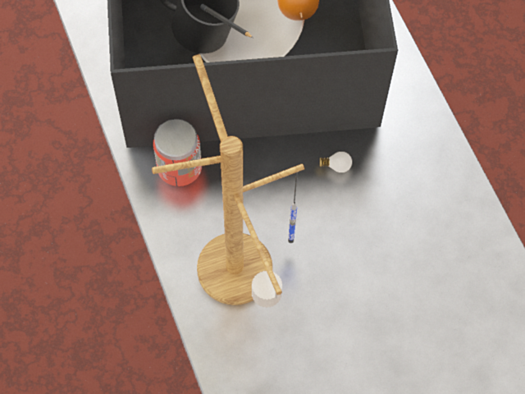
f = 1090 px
The z-distance from the camera to the bulb near (337, 162) is 1.65m.
The depth of pixel (467, 39) is 2.69m.
From the look of it, the pen near (292, 223) is 1.51m from the camera.
Going straight from the bulb near (337, 162) to the pencil near (225, 20) covers 0.27m.
